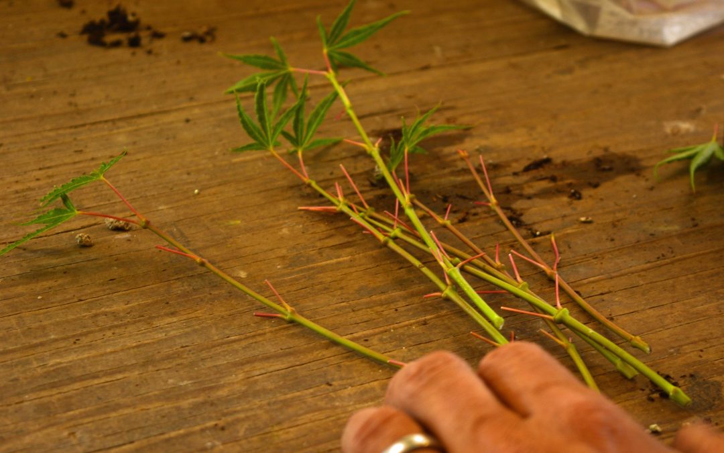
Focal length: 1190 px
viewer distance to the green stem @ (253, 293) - 34.7 centimetres
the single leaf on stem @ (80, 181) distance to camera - 35.1 centimetres
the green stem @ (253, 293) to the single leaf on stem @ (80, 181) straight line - 6.1 centimetres
